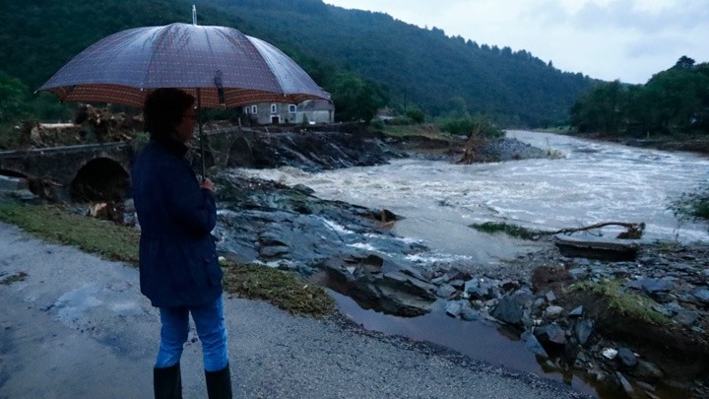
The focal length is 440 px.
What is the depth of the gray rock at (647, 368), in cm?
503.9
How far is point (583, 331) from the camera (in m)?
5.725
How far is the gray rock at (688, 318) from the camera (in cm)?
568.4
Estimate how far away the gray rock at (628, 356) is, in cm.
518.0
